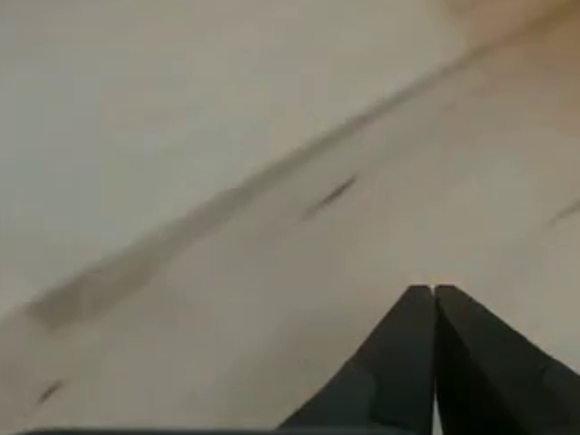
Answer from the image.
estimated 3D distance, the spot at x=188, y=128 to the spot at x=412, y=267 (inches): 2.2
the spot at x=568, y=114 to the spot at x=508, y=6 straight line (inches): 1.3
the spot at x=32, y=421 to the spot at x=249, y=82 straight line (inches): 3.1
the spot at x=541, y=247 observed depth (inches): 4.8
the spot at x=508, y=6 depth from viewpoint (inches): 5.4
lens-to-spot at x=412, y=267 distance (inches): 4.8
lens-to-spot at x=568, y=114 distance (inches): 5.1
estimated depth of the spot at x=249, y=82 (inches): 5.2
